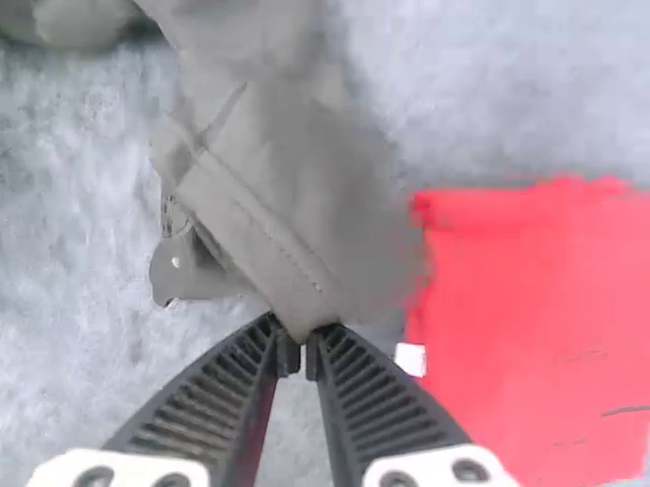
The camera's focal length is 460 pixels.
What's the z-distance of the folded red shirt at (x=538, y=305) from the camera? (Unit: mm) Number only. Answer: 229
Let me check the distance from the folded red shirt at (x=538, y=305) to pixel (x=575, y=180). (Unit: mm) Number only. Answer: 70
Give me the range from the camera to pixel (x=55, y=63). (Unit: mm) Number only. Answer: 217
So is pixel (x=562, y=434) further from the camera than 200 mm, would you say? Answer: yes
Let me know whether pixel (x=575, y=180) is farther from the camera than 500 mm. Answer: no
